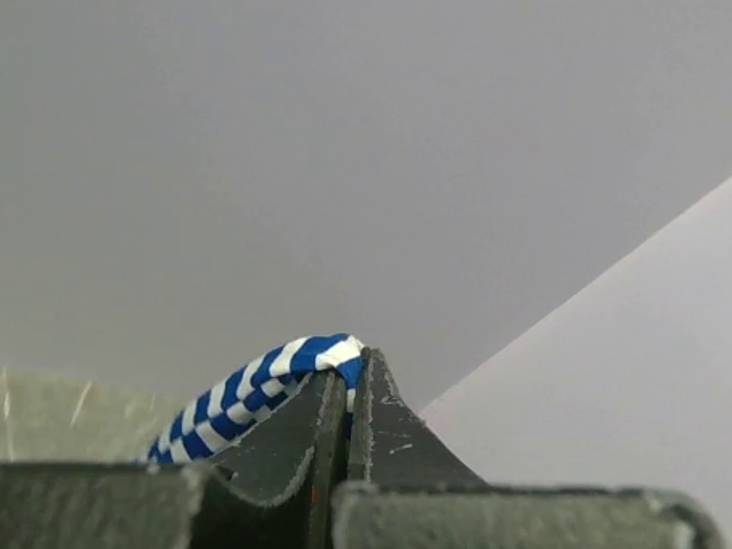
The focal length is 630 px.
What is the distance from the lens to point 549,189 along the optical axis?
71.1 cm

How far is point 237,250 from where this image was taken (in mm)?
653

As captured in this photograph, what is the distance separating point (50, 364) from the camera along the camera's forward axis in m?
0.71

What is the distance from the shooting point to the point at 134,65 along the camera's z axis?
1.583 feet

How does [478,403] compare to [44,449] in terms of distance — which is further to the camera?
[478,403]

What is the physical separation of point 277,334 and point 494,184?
31.5 centimetres

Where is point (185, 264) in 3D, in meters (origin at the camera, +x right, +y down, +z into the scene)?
(-0.184, -0.010, 0.649)

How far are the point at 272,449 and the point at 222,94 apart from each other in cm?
47.8

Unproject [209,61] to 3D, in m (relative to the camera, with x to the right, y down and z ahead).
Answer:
(-0.121, -0.165, 0.495)

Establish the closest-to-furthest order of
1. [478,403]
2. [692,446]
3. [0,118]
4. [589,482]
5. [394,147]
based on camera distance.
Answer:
[0,118]
[394,147]
[692,446]
[589,482]
[478,403]

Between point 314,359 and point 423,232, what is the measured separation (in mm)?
579

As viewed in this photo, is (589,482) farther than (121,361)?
Yes

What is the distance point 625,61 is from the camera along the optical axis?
604 millimetres

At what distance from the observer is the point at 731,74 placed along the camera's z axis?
0.65 meters

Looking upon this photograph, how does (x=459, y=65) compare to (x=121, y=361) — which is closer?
(x=459, y=65)

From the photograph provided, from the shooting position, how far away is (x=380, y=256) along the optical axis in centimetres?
72.0

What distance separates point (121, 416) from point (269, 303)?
219 millimetres

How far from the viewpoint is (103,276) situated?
2.071 feet

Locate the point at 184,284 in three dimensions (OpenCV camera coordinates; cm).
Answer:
(-19.2, 1.0, 67.0)

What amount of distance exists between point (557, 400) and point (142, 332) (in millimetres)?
544

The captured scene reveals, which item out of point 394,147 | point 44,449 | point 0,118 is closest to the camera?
point 0,118

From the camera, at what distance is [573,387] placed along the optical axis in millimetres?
845

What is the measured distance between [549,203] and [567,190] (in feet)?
0.08
